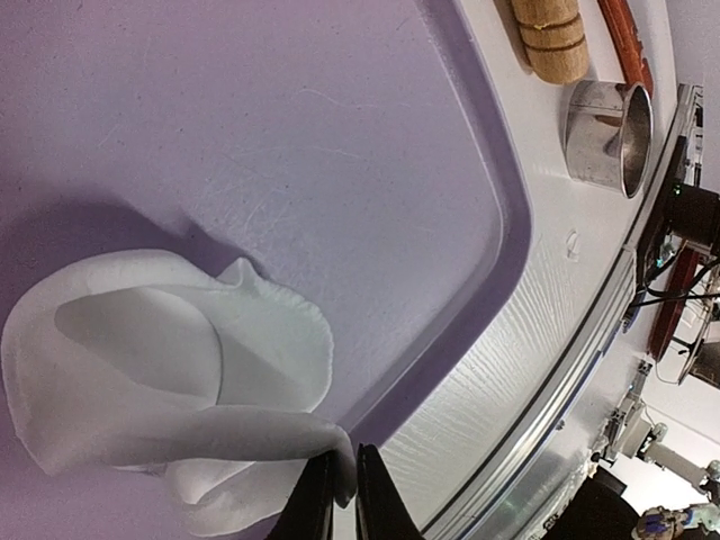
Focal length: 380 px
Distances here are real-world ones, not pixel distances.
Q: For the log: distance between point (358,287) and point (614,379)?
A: 22.3 inches
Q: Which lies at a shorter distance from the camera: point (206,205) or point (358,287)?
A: point (206,205)
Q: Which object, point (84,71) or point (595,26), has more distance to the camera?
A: point (595,26)
